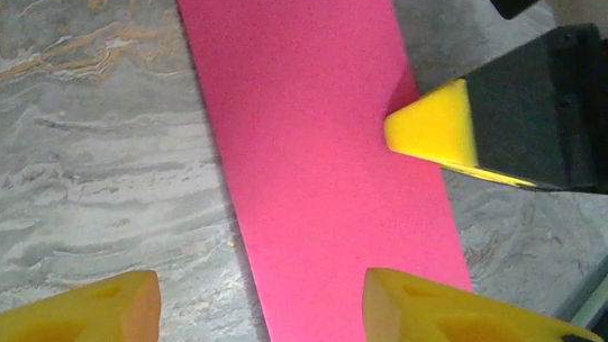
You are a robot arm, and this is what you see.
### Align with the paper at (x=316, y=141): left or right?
Right.

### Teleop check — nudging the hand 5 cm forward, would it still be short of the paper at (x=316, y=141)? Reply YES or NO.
YES.

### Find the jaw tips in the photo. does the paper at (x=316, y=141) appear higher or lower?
Higher.

